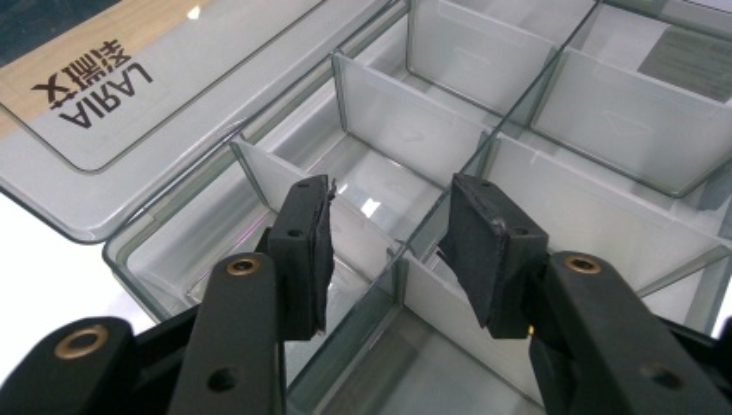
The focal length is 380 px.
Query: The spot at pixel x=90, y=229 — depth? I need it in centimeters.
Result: About 15.3 cm
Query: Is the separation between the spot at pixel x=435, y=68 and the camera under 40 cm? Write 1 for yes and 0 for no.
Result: 1
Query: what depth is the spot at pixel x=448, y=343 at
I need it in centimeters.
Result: About 12.0 cm
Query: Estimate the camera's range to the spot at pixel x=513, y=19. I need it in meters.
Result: About 0.206 m
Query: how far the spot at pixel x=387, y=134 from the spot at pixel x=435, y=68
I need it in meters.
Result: About 0.049 m
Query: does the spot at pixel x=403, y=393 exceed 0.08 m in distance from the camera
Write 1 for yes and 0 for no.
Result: 1
